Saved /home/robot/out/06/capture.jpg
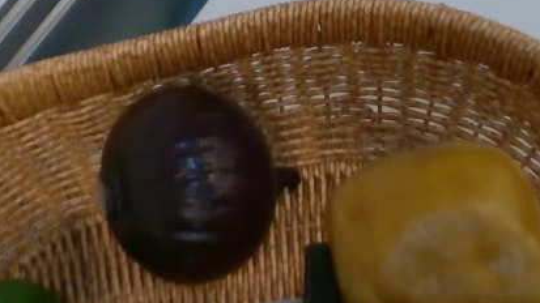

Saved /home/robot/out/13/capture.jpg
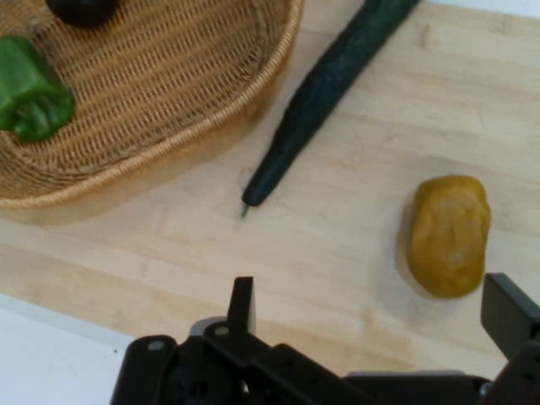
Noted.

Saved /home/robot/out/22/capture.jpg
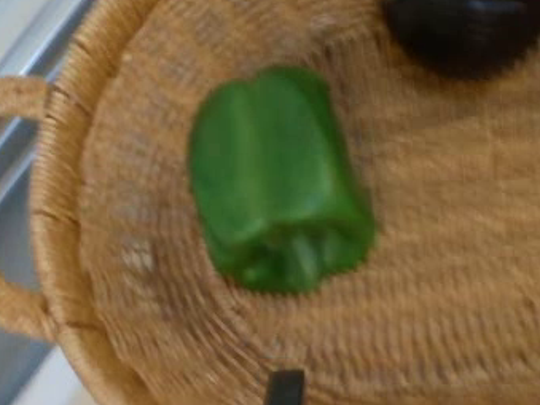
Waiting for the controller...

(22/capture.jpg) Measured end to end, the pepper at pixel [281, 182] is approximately 8.9 cm.
